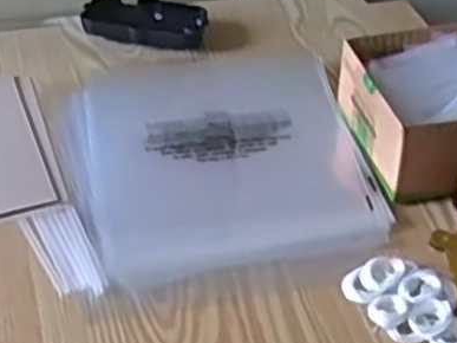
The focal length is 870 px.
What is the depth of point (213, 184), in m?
0.664
